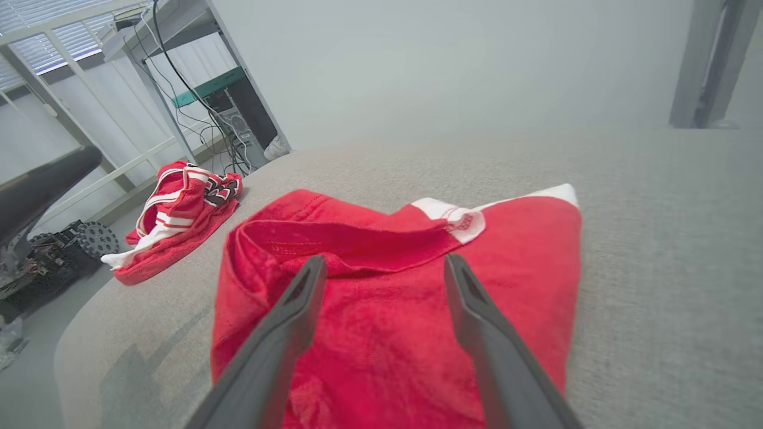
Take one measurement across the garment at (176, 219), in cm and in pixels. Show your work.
Real size: about 16.7 cm
Edge pixels: (133, 284), (209, 171)
Apparent size = sqrt((209 - 133)^2 + (284 - 171)^2) = 136 px
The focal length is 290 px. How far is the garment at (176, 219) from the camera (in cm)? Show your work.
Depth = focal length * real size / apparent size = 290 * 16.7 / 136 = 35.6 cm
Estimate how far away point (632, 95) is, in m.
0.461
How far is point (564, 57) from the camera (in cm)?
47.4
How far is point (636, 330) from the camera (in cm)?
13.0
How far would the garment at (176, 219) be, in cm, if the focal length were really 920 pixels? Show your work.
Depth = focal length * real size / apparent size = 920 * 16.7 / 136 = 113.0 cm
